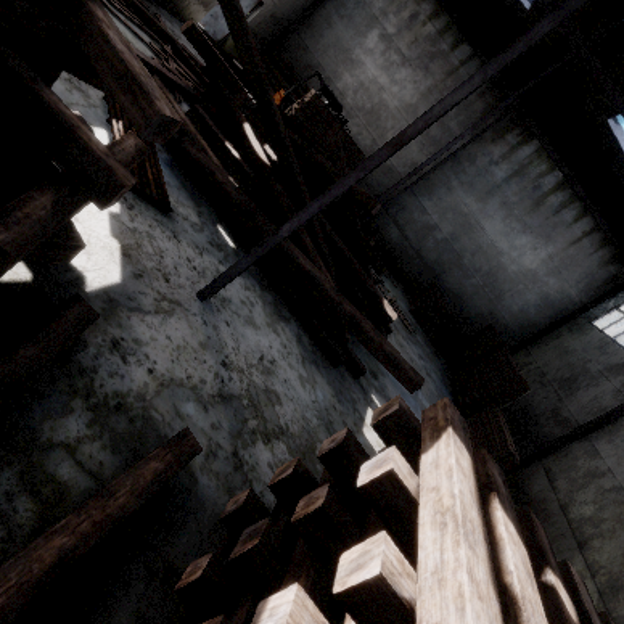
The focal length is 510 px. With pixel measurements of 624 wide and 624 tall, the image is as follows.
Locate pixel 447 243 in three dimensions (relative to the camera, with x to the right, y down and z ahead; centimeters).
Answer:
(547, -280, 2094)

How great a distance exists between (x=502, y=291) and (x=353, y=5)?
1267 centimetres

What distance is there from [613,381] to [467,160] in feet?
32.3

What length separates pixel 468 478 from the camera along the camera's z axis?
9.26ft

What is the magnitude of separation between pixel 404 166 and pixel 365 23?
18.5 feet

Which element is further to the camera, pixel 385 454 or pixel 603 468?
pixel 603 468

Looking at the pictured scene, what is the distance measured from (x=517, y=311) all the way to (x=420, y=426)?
62.4 ft

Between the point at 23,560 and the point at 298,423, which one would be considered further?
the point at 298,423

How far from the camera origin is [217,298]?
6.41 m

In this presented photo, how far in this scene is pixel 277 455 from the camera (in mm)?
5407

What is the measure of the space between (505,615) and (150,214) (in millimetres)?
5439

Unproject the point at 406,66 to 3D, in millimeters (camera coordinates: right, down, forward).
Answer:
(3615, -9523, 19807)

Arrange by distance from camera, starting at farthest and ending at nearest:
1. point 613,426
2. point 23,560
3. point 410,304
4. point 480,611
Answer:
point 410,304
point 613,426
point 23,560
point 480,611

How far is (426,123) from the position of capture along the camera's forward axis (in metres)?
5.06

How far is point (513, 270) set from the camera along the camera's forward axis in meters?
20.7

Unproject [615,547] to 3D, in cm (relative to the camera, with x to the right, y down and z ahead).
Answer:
(564, 438, 987)

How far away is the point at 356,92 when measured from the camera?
66.8ft

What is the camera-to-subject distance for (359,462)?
3.51 meters

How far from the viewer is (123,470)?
11.8ft

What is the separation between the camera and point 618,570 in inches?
370

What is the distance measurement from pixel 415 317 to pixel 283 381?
1273 cm

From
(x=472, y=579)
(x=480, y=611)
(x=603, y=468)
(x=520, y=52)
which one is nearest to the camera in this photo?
(x=480, y=611)
